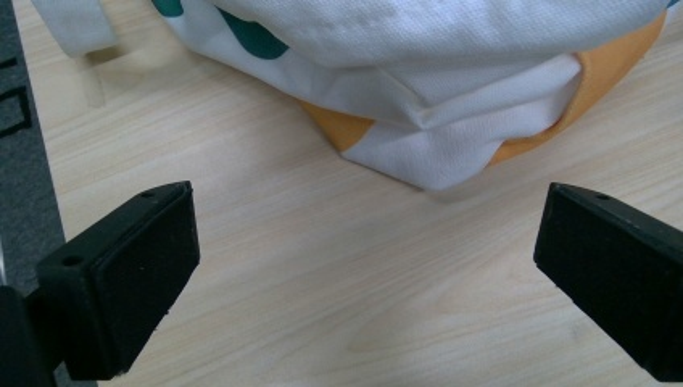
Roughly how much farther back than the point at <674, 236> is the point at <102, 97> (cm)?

12 cm

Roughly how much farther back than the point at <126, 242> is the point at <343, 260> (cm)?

10 cm

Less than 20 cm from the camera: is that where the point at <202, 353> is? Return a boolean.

True

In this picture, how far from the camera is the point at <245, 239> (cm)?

17 cm

